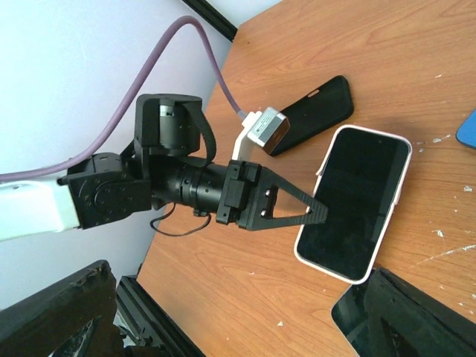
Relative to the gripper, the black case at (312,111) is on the right.
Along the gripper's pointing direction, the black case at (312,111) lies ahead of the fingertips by 36cm.
